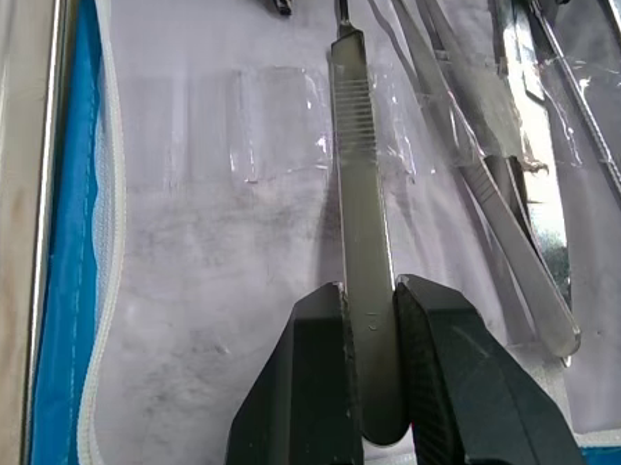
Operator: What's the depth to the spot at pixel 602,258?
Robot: About 12.7 cm from the camera.
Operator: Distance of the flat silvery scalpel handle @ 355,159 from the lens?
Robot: 13.3 cm, roughly.
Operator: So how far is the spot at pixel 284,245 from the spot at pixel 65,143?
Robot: Roughly 5.9 cm in a straight line.
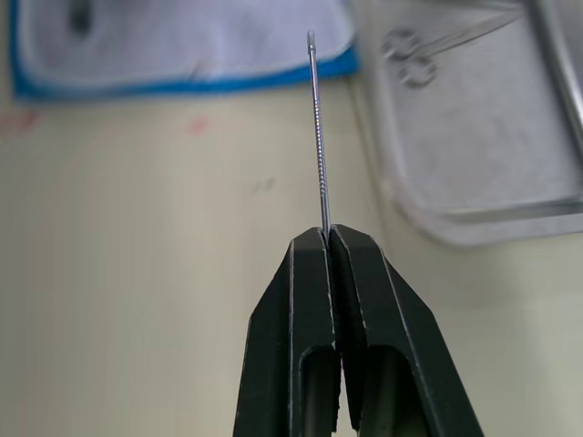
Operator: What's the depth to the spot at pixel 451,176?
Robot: About 23.6 cm from the camera.
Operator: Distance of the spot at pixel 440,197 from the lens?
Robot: 22.9 cm, roughly.
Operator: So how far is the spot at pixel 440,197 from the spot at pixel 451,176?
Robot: Roughly 1.9 cm in a straight line.
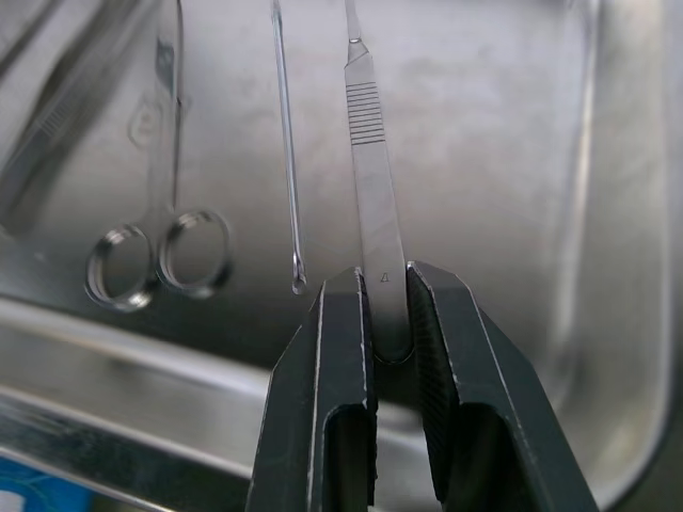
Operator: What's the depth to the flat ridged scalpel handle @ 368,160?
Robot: About 11.4 cm from the camera.
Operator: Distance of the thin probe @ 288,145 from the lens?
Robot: 13.5 cm, roughly.
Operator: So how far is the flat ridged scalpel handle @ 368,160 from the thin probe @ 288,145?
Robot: Roughly 3.3 cm in a straight line.
